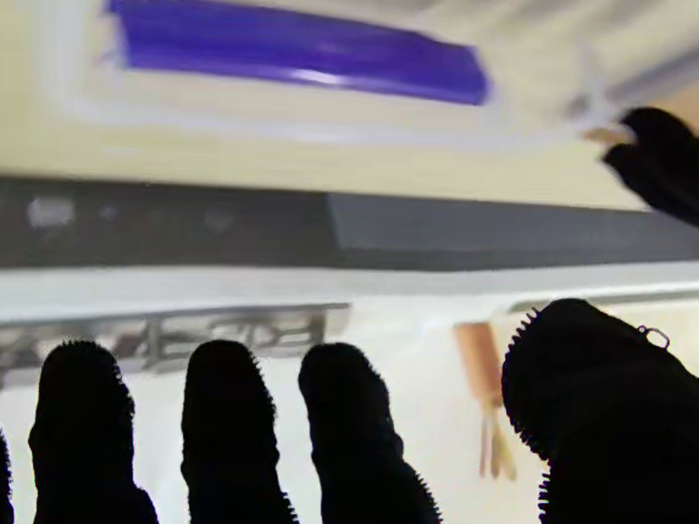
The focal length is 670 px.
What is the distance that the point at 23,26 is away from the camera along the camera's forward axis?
269mm

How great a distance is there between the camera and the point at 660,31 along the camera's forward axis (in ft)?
1.174

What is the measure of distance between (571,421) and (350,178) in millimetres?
476

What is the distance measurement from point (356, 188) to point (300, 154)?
0.124m

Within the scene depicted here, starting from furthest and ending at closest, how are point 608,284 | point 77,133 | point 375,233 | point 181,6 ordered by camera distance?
point 608,284 > point 375,233 > point 77,133 > point 181,6

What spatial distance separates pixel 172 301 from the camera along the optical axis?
488 millimetres

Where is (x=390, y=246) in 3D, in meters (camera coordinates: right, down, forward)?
(0.038, -0.013, 0.630)

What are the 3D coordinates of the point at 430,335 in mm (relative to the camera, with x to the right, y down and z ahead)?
(74, 69, 621)

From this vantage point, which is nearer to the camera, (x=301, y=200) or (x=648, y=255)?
(x=301, y=200)

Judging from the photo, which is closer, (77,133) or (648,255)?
(77,133)

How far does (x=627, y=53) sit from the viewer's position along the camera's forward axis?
14.98 inches

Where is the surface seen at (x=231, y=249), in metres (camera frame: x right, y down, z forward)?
(-0.095, -0.010, 0.530)

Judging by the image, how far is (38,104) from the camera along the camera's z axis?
340 mm

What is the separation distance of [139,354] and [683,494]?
0.443m

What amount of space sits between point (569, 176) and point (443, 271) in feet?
0.471

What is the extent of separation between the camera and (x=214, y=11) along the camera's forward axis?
0.844 ft

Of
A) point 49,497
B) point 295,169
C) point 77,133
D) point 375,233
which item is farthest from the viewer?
point 375,233

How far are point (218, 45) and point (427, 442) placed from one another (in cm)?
43.3

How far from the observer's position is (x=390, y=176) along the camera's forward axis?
1.801ft

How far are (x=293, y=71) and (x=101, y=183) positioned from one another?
0.893 feet

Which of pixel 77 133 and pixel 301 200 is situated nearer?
pixel 77 133

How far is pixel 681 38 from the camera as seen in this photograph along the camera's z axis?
1.208ft

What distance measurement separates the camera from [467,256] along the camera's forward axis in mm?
681
